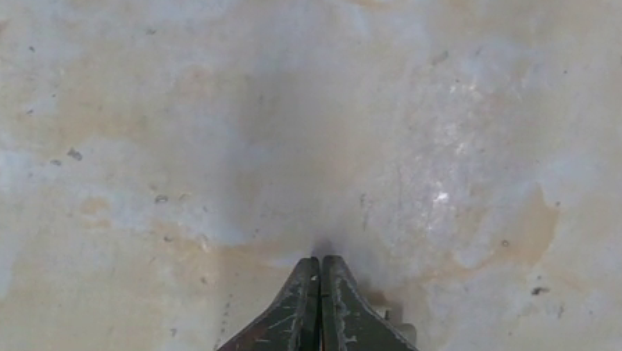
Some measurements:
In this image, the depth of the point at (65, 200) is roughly 5.7 inches.
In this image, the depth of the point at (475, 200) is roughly 5.8 inches.
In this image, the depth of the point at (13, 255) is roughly 5.9 inches.
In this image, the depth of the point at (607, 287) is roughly 6.1 inches.
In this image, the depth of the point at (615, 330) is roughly 6.2 inches.
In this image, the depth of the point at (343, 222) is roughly 5.9 inches.
